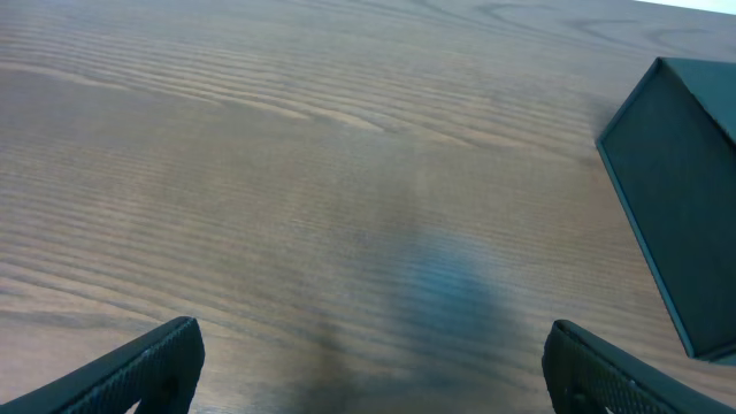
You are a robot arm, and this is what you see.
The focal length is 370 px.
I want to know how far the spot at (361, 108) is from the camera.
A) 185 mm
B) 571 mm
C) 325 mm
C) 325 mm
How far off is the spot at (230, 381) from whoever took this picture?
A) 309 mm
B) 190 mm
B) 190 mm
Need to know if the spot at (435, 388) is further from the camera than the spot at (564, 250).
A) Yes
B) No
B) No
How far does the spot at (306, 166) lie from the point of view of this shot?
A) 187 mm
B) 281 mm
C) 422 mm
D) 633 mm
B) 281 mm
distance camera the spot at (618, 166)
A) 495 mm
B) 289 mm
B) 289 mm
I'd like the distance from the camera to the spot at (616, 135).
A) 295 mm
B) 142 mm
A) 295 mm
